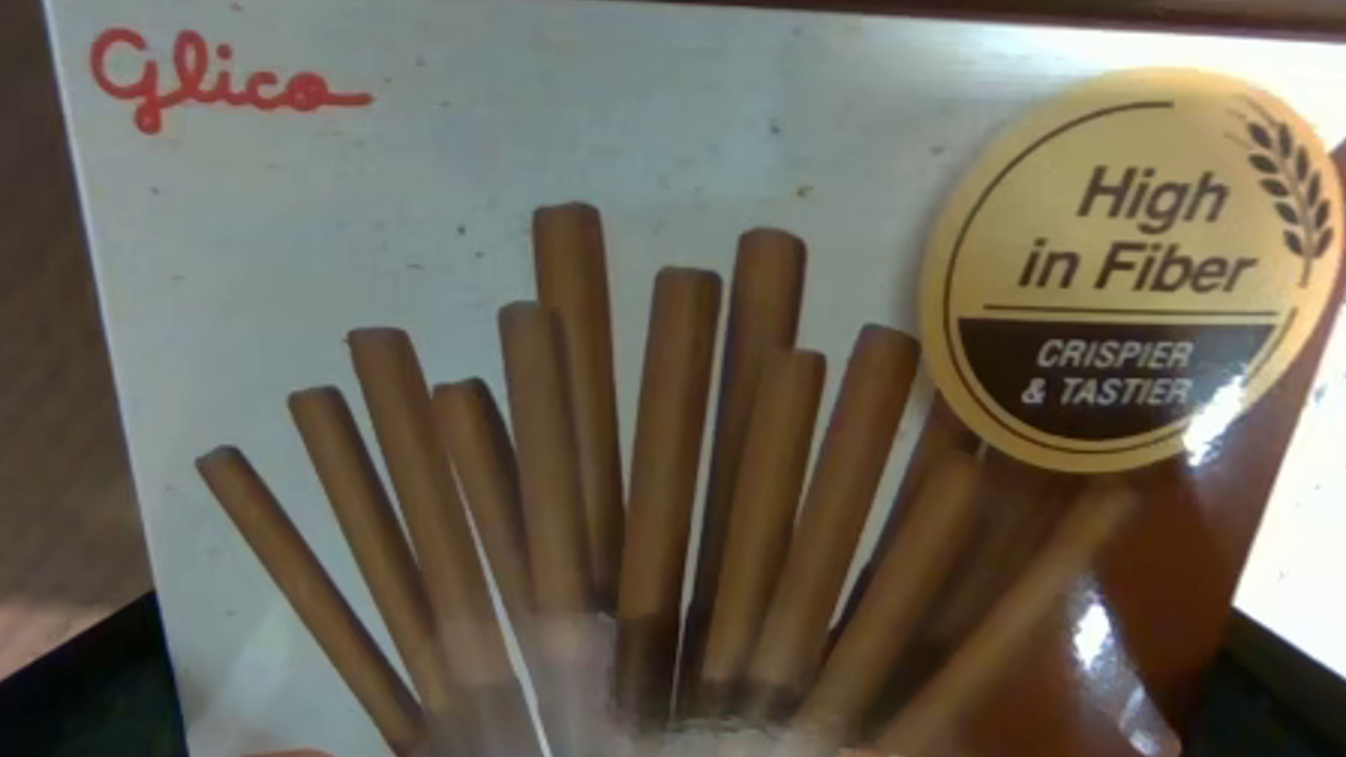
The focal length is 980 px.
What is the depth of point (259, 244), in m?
0.060
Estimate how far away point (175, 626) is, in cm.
6.9
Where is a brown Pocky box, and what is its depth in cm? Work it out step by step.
Location: (719, 301)
Edges: (111, 349), (1299, 407)
Span in pixels = √((1299 − 111)² + (407 − 349)²) = 1189 px
Physical span ≈ 7.8 cm
Distance from the camera = focal length × physical span / span in pixels = 980 × 7.8 / 1189 = 6.4 cm
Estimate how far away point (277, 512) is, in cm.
6.7
